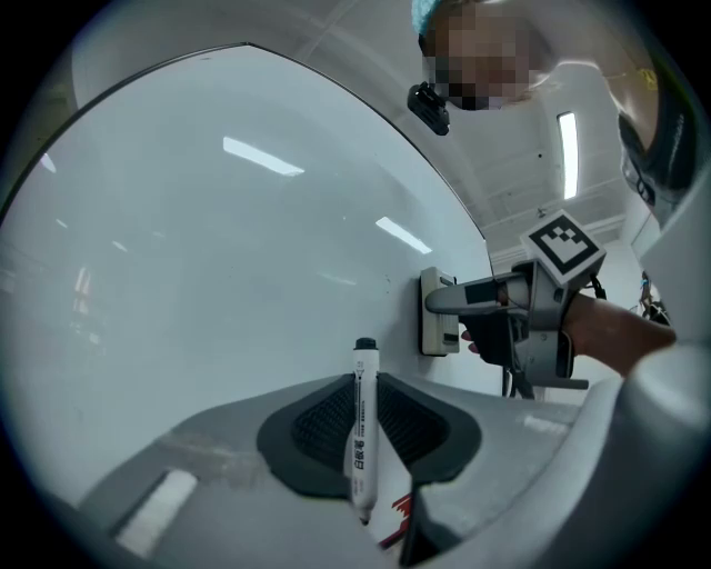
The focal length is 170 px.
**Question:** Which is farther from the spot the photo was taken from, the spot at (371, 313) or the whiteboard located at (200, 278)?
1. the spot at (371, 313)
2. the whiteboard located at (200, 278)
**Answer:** 1

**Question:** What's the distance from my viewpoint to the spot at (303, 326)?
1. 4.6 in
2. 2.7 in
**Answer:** 1

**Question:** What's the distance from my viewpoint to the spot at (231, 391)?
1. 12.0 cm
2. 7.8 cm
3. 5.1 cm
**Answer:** 2

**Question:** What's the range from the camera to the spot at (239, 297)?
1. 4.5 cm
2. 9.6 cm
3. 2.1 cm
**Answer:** 2

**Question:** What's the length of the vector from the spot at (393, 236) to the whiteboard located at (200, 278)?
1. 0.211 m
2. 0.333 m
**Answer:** 1

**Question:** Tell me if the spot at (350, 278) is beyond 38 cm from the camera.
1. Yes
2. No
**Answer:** 2

